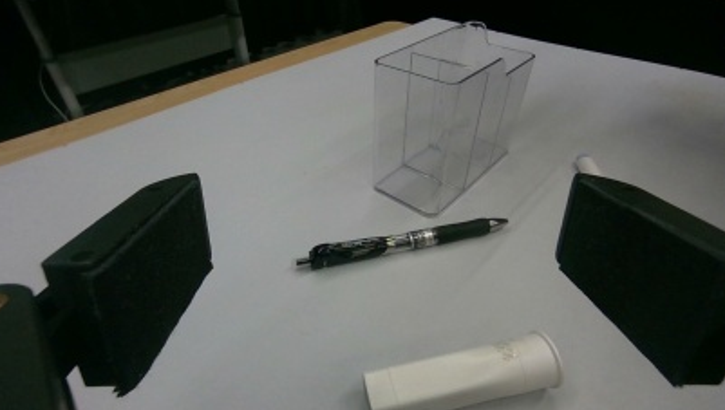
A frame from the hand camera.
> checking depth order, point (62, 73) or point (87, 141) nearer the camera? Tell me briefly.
The nearer to the camera, of point (62, 73) and point (87, 141), is point (87, 141).
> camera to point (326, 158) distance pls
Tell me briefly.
The distance from the camera to point (326, 158) is 35.4 cm.
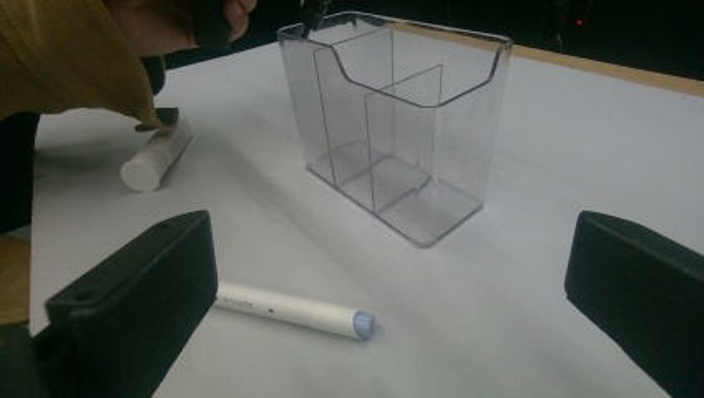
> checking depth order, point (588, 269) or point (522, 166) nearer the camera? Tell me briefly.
The nearer to the camera, of point (588, 269) and point (522, 166), is point (588, 269).
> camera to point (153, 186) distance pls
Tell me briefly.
The distance from the camera to point (153, 186) is 27.5 cm.
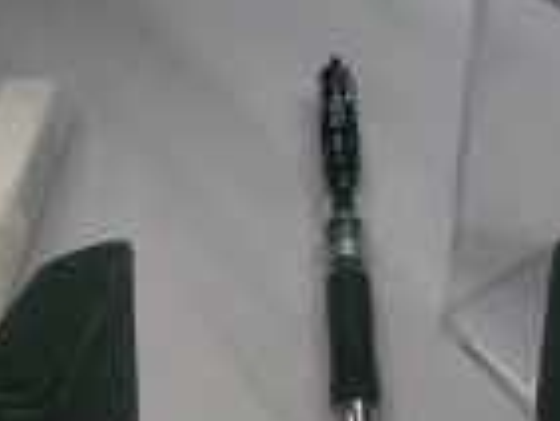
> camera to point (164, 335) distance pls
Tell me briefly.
The distance from the camera to point (164, 335) is 22.2 cm.
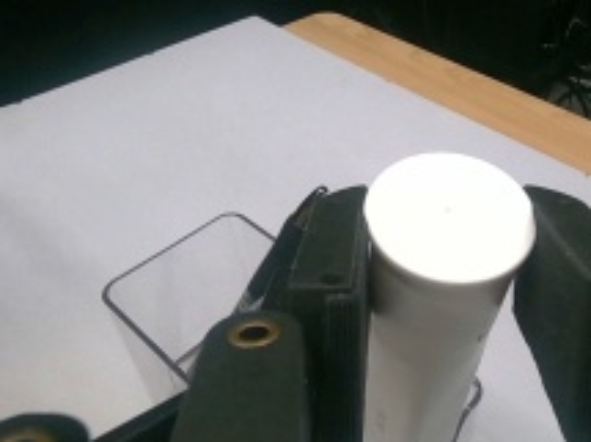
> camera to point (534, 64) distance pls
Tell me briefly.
The distance from the camera to point (534, 64) is 174.0 cm.
